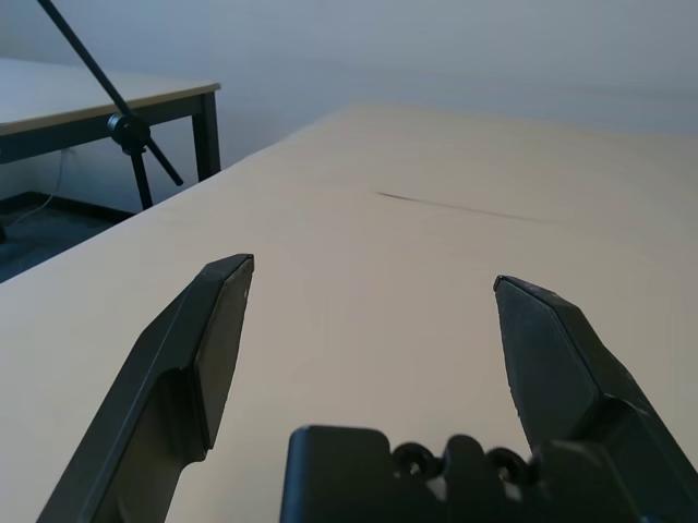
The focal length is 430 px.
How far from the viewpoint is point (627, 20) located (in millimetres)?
839

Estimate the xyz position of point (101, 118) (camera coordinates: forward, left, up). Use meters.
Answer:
(0.704, 0.402, 0.237)

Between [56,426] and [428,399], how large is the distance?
0.164 meters

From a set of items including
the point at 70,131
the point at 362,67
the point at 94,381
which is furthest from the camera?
the point at 362,67

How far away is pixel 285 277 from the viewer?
295mm

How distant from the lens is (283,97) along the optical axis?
4.186 ft

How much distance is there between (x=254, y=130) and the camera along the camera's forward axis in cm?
138.7

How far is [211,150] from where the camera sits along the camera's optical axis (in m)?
1.135

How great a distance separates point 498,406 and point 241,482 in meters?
0.113

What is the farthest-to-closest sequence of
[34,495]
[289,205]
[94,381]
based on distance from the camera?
1. [289,205]
2. [94,381]
3. [34,495]

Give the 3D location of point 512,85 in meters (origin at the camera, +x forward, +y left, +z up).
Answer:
(0.975, -0.372, 0.402)

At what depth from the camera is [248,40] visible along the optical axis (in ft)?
3.979

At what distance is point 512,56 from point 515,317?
1.010 metres

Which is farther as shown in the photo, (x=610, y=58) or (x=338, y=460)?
(x=610, y=58)

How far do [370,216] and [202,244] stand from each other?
0.143 m

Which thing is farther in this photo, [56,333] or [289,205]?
[289,205]

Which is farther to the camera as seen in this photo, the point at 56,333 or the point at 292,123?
the point at 292,123

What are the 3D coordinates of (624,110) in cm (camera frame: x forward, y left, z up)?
(90.5, -58.4, 32.1)

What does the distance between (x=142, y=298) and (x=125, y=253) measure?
0.248ft

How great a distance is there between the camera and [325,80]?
1189 mm

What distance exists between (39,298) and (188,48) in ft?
4.038

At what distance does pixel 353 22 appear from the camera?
42.20 inches

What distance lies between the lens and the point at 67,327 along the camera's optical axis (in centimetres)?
25.1
